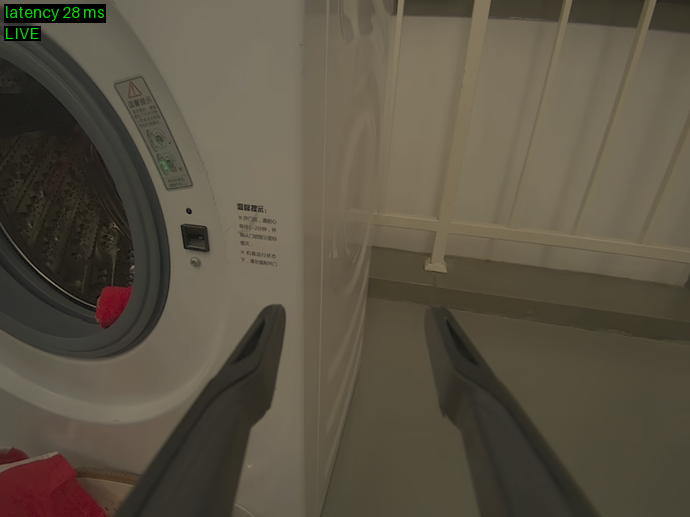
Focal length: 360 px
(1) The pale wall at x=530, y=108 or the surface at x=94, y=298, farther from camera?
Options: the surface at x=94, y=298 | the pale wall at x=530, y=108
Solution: the pale wall at x=530, y=108
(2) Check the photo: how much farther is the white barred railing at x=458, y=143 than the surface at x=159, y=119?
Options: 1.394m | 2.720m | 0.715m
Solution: 0.715m
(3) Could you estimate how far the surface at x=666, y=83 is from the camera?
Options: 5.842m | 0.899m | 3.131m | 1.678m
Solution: 0.899m
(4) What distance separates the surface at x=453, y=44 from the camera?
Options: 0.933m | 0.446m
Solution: 0.933m
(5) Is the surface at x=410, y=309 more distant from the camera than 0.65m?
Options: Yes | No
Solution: Yes
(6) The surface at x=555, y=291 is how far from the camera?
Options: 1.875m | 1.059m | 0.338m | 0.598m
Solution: 1.059m
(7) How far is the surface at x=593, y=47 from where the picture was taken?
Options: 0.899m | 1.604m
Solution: 0.899m
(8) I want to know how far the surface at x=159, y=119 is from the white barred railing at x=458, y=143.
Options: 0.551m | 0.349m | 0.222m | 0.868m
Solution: 0.868m
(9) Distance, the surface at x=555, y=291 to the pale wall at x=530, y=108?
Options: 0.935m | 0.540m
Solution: 0.540m
